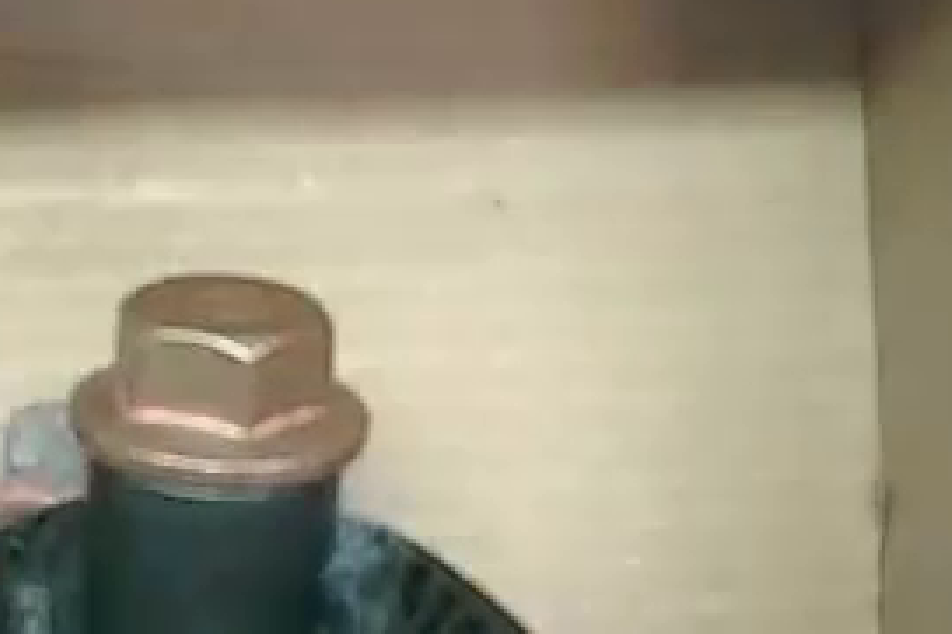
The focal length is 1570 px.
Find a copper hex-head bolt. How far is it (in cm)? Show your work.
Position in the image: (222, 394)
Endpoints: (95, 372), (350, 389)
Apparent span = √((350 - 95)² + (389 - 372)²) = 256 px
Physical span ≈ 1.8 cm
Distance from the camera = focal length · physical span / apparent span = 1570 · 1.8 / 256 = 11.0 cm
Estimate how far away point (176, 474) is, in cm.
10.6
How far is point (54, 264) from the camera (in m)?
0.14
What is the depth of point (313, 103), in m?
0.14
